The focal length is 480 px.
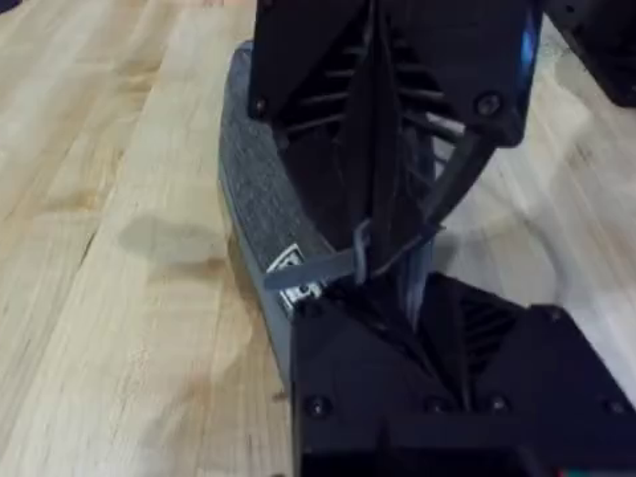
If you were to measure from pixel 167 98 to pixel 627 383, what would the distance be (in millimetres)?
377

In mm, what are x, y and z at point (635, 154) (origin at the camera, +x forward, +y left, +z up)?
(356, -222, 59)

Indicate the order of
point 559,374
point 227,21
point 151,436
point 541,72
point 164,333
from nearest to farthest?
point 559,374, point 151,436, point 164,333, point 541,72, point 227,21

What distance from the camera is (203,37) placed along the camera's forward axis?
0.485 meters

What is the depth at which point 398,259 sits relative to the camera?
0.185 m

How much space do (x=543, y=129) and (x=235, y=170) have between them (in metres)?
0.248

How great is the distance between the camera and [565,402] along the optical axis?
0.111 m

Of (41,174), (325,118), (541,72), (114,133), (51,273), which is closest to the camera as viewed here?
(325,118)

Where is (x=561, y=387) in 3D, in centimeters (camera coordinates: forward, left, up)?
(11.6, -5.6, -3.5)

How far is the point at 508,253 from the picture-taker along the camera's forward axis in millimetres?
294

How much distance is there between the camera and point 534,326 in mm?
137

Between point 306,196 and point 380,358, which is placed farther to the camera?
point 306,196

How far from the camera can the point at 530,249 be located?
11.65 inches

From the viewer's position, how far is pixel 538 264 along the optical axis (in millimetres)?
289

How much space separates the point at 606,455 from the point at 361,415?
46 mm

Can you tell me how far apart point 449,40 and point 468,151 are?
30mm

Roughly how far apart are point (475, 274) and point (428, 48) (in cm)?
17.6

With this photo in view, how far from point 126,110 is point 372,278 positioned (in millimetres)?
307

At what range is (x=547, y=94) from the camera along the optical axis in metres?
0.408

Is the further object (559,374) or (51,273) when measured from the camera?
(51,273)

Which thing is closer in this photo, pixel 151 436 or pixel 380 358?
pixel 380 358

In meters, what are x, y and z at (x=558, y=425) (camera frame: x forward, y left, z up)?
(0.097, -0.047, -0.037)

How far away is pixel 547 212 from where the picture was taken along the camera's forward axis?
0.317 metres
